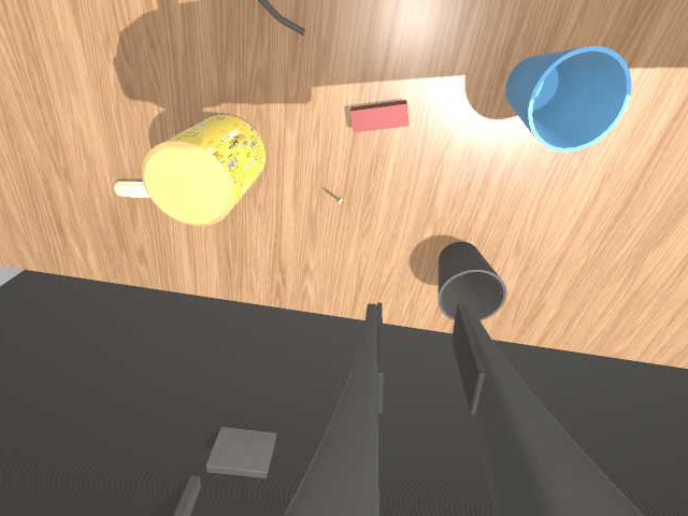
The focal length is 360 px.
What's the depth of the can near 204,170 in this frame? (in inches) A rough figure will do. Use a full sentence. The distance from the camera to the can near 204,170 is 12 inches.
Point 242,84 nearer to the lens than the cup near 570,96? No
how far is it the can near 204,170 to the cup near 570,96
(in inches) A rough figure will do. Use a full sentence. The 3D distance between the can near 204,170 and the cup near 570,96 comes to 13 inches.
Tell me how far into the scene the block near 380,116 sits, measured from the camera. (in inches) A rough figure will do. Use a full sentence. The z-distance from the camera to the block near 380,116 is 14 inches.
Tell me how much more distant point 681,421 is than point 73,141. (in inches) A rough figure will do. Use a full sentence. Depth-wise, point 681,421 exceeds point 73,141 by 59 inches.
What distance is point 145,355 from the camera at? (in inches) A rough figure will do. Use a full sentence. The distance between the lens and point 145,355 is 76 inches.
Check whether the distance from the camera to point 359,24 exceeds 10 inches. Yes
